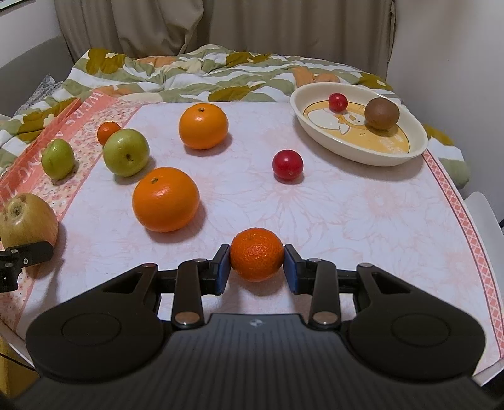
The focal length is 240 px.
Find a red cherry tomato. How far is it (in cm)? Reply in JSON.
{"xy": [287, 166], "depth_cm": 22.4}
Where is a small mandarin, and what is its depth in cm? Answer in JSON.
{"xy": [257, 254], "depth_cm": 12.5}
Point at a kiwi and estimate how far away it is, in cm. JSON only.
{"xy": [382, 113], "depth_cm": 28.1}
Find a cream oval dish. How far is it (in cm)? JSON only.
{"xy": [362, 151], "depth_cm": 22.2}
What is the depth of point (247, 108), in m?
0.340
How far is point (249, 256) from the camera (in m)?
0.125
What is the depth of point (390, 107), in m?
0.282
